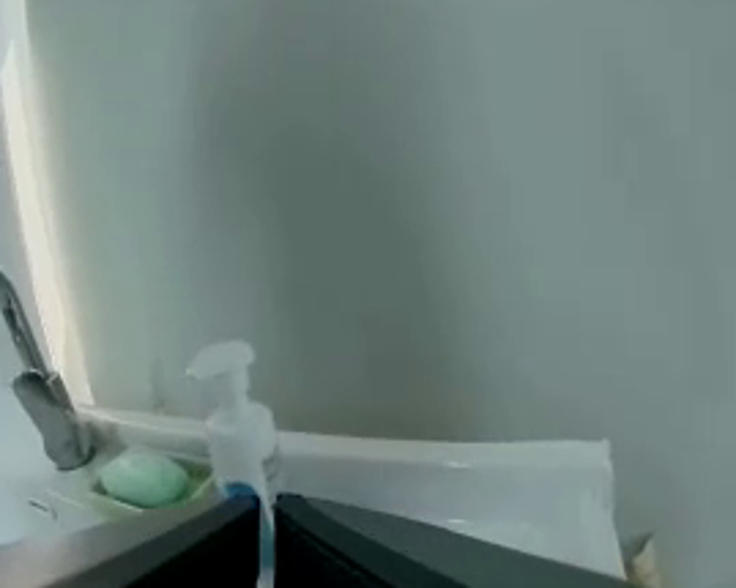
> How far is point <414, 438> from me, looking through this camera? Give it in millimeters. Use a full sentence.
Point <414, 438> has a depth from the camera of 478 millimeters.
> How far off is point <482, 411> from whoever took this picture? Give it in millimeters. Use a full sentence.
The range from the camera to point <482, 411> is 454 millimeters.
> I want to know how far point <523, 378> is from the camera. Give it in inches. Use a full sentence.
The distance from the camera to point <523, 378> is 17.2 inches.
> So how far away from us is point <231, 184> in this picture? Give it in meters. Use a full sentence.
The estimated depth of point <231, 184> from the camera is 0.462 meters.
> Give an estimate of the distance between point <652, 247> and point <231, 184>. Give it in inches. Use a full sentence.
As the crow flies, point <652, 247> to point <231, 184> is 17.8 inches.
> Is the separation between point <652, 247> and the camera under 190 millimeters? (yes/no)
no
